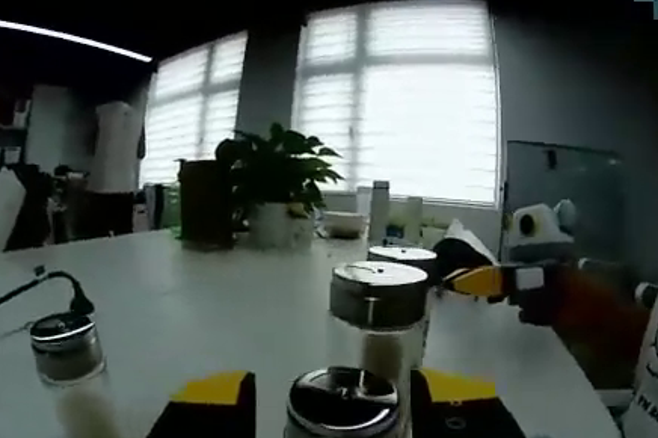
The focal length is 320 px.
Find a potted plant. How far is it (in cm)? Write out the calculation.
Position in the image: (276, 172)
Endpoints: (268, 134), (303, 231)
Size in the image = √((303 − 268)² + (231 − 134)²) = 103 px
Real size ≈ 31.9 cm
Depth = focal length × real size / size in the image = 320 × 31.9 / 103 = 99.1 cm
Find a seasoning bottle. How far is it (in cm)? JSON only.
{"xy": [341, 410], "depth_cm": 10.3}
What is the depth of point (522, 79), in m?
1.932
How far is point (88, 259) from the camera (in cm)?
57.9
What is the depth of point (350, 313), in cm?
15.8
